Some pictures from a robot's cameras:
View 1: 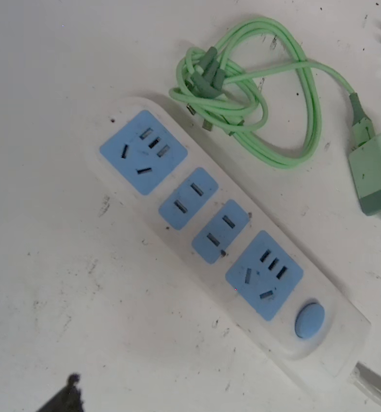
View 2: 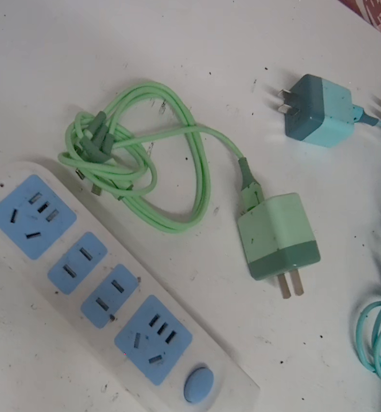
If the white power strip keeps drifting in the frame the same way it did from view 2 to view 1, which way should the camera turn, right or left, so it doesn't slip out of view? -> right
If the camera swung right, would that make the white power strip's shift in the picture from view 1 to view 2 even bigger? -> yes
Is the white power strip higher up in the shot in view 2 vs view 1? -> no
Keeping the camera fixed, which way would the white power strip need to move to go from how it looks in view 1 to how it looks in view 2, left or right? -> left
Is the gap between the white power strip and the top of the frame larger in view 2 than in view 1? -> yes
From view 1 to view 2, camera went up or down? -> up
